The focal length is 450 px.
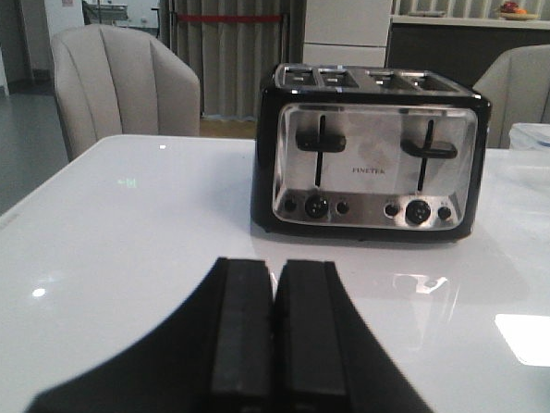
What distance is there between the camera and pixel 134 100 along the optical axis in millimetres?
1608

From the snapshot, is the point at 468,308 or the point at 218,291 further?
the point at 468,308

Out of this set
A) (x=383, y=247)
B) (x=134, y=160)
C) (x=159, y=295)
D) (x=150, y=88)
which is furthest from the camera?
(x=150, y=88)

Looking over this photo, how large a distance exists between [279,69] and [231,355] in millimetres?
594

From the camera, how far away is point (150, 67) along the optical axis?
5.298 ft

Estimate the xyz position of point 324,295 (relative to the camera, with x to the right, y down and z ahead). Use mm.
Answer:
(11, 19, 99)

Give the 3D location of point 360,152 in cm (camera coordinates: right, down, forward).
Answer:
(9.5, -6.0, 49.9)

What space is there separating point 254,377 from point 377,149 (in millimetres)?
447

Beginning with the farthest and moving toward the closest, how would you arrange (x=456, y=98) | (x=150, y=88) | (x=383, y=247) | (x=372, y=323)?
1. (x=150, y=88)
2. (x=383, y=247)
3. (x=456, y=98)
4. (x=372, y=323)

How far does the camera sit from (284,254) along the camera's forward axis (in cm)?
51.7

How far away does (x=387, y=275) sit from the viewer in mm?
485

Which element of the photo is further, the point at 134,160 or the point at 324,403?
the point at 134,160

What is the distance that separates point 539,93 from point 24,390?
5.999 ft

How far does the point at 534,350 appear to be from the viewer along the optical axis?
386mm

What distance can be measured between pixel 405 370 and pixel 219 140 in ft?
2.179

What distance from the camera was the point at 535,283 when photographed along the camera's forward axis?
1.573ft

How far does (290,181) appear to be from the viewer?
0.515 meters

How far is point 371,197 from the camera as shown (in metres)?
0.518

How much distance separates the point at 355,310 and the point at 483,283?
0.434 metres

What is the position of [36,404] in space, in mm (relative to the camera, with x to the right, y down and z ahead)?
(-32, 26, 62)

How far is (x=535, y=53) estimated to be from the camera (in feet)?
5.326

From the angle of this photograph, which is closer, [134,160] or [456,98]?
[456,98]
